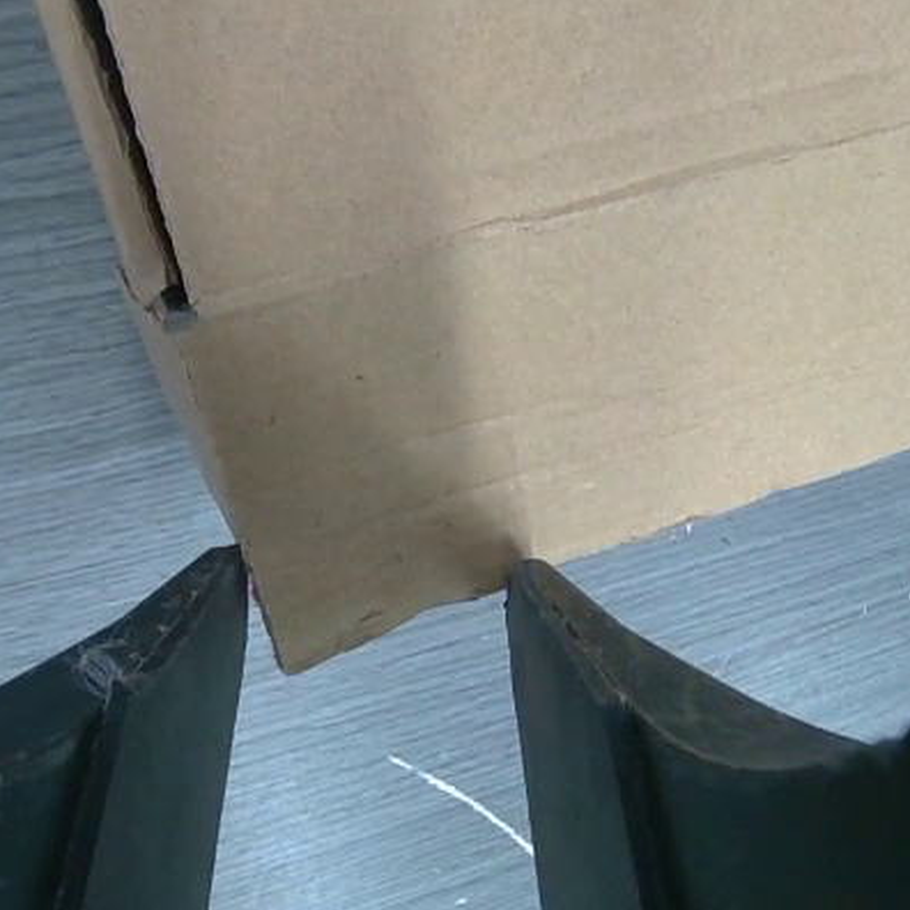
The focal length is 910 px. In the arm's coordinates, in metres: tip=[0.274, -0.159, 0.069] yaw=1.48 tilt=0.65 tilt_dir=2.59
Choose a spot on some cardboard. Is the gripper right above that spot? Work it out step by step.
Cardboard: at (552, 233)
Where the gripper would land: (369, 559)
Error right in the image ~ 0.019 m
Error up in the image ~ 0.054 m
Image right, in the arm's axes = (cos(yaw), sin(yaw)) = (cos(1.48), sin(1.48)) = (0.091, 0.996)
Image up, in the arm's axes = (-sin(yaw), cos(yaw)) = (-0.996, 0.091)
Move = error right * image right + error up * image up = 0.019 * (0.091, 0.996) + 0.054 * (-0.996, 0.091) = (-0.052, 0.024) m
Target = tip + move = (0.274, -0.159) + (-0.052, 0.024) = (0.222, -0.135) m
Length of the move = sqrt((-0.052)**2 + 0.024**2) = 0.057 m
Lined up (within 0.02 m)? 0.057 >= 0.02, so no
